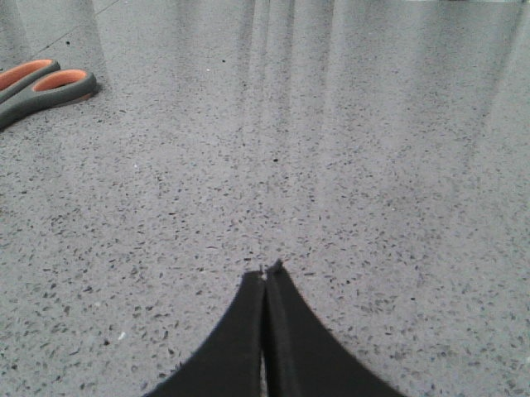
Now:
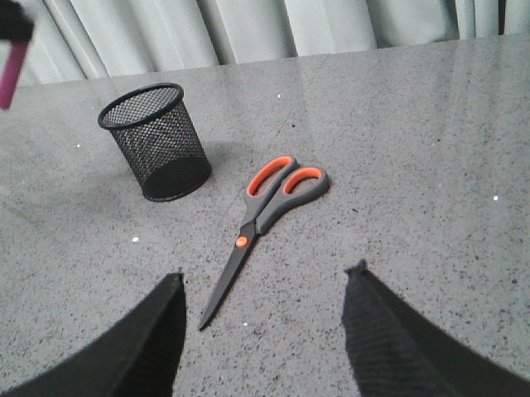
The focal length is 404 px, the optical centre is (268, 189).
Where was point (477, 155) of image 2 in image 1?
[257, 73]
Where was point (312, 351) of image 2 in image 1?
[27, 239]
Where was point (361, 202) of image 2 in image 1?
[132, 104]
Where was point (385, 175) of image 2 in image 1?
[164, 84]
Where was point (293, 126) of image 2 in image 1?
[68, 43]
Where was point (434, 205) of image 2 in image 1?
[210, 107]
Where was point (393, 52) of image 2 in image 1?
[193, 0]
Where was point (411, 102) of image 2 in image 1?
[203, 34]
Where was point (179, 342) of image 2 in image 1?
on the gripper
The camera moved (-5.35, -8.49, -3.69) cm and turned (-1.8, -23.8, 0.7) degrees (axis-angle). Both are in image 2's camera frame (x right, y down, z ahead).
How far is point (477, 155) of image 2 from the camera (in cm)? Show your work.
In image 1: (257, 73)
Lens distortion: small
With the camera's turn undone = (257, 73) rotated by (1.8, 23.8, -0.7) degrees = (432, 48)
Disparity in y = 48 − 155 = -107 px
Pixels from centre = 48 − 189 = -141 px
Depth = (focal length × move down − pixels from centre × move ahead) / disparity = (404 × (-8.49) − (-141) × (-3.69)) / (-107) = (-3429.96 − 520.29) / (-107) = -3950.25 / (-107) = 36.9 cm
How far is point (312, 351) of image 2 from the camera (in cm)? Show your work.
In image 1: (27, 239)
Lens distortion: small
With the camera's turn undone = (27, 239) rotated by (1.8, 23.8, -0.7) degrees = (219, 222)
Disparity in y = 222 − 351 = -129 px
Pixels from centre = 222 − 189 = 33 px
Depth = (focal length × move down − pixels from centre × move ahead) / disparity = (404 × (-8.49) − 33 × (-3.69)) / (-129) = (-3429.96 − (-121.77)) / (-129) = -3308.19 / (-129) = 25.6 cm
